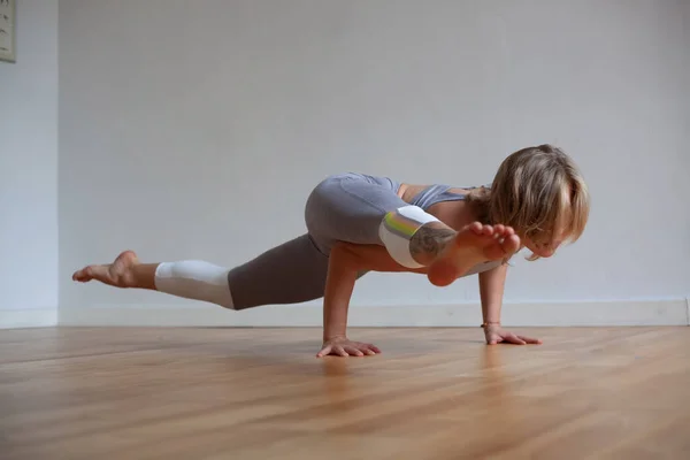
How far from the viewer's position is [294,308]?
3.65m

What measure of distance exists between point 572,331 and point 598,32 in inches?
47.1

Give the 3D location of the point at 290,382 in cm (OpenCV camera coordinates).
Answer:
(-9, 25, 141)

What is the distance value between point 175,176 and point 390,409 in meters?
3.10

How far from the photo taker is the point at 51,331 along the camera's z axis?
11.3 feet

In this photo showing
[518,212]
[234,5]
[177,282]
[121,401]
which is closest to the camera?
[121,401]

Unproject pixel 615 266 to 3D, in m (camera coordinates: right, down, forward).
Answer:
(1.01, 0.14, 3.17)

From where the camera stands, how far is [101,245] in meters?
4.14

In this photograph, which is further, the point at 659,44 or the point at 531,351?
the point at 659,44

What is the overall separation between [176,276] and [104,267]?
24 cm

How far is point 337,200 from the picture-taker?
6.08ft

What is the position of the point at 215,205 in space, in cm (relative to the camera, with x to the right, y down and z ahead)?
(-59, -11, 389)

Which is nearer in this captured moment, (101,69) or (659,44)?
(659,44)

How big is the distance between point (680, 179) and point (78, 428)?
105 inches

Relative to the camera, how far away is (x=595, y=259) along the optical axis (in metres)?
3.20

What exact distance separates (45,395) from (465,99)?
8.06 feet

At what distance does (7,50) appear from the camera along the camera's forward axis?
3.98m

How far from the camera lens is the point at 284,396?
1216 millimetres

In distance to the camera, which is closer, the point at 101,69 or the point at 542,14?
the point at 542,14

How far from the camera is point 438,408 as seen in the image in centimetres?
104

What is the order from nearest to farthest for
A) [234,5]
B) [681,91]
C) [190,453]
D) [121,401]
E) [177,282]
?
[190,453] < [121,401] < [177,282] < [681,91] < [234,5]

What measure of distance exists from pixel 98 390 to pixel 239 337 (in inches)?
59.9

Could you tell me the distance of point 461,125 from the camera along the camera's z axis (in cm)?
342
